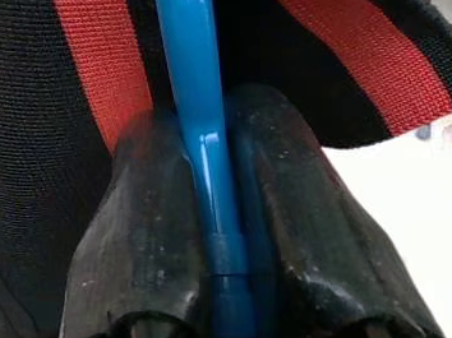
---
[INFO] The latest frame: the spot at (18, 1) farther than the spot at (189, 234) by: 0.024 m
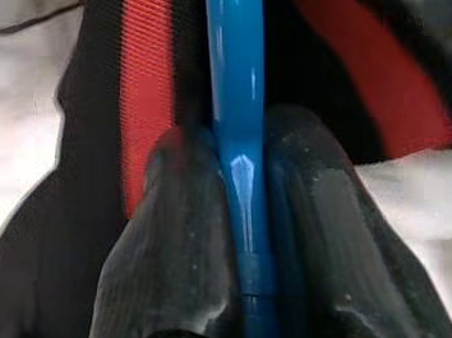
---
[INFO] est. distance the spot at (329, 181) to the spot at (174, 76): 0.041 m
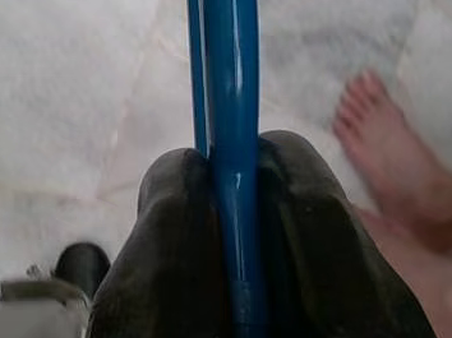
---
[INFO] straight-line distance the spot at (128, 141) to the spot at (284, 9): 0.268 m
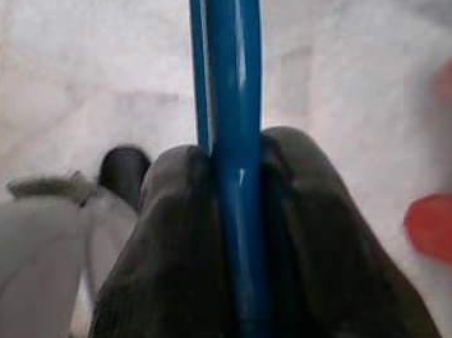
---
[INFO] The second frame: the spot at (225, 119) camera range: 0.080 m
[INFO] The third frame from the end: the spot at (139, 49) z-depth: 0.103 m
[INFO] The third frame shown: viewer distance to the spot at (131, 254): 0.065 m
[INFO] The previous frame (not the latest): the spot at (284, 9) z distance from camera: 0.690 m
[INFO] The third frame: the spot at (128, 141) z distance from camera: 0.644 m
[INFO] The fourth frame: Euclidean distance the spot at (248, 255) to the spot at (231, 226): 0.005 m
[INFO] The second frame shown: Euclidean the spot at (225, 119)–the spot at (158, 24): 0.028 m
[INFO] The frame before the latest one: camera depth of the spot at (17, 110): 0.621 m
